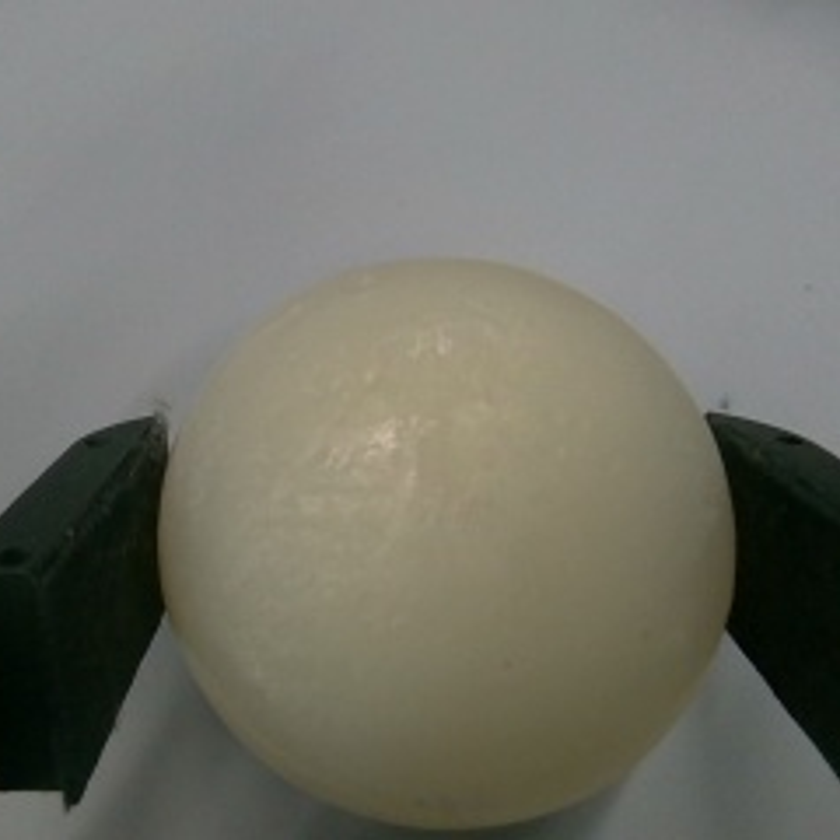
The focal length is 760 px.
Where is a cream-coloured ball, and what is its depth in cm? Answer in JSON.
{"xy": [449, 533], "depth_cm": 7.1}
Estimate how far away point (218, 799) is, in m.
0.103
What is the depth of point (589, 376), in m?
0.077
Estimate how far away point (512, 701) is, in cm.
6.9
